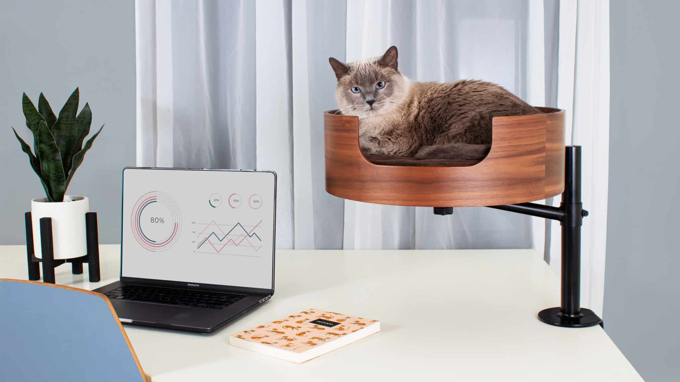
Q: How wide does the laptop near x=194, y=246 measure? Report lengths in metres. Number only.
A: 0.37
Q: Hey, how wide's the white ceramic planter near x=62, y=225? Report lengths in metres. Number only.
A: 0.13
Q: Which object, the laptop near x=194, y=246 or the journal notebook near x=305, y=335, has more distance to the camera?
A: laptop
Q: What's the z-distance of the white ceramic planter near x=62, y=225 from the camera? Report lengths in metres. Number only.
A: 1.86
Q: Estimate depth: the laptop keyboard near x=173, y=295. Report lengths in metres. Number only.
A: 1.73
Q: What would a ruler say the laptop keyboard near x=173, y=295 is, lengthwise? Report lengths in metres. Number only.
A: 0.27
